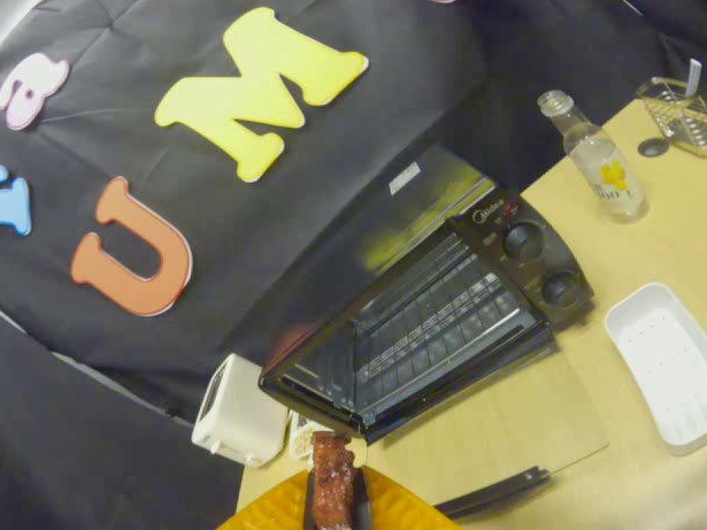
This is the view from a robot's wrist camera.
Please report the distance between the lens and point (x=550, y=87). The camera is 23.0 inches from point (x=550, y=87).
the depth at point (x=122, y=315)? The camera is 31.9 inches from point (x=122, y=315).
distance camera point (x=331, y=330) Roughly 14.6 inches.
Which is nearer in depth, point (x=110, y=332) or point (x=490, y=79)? Should be point (x=490, y=79).
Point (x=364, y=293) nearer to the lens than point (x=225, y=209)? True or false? True
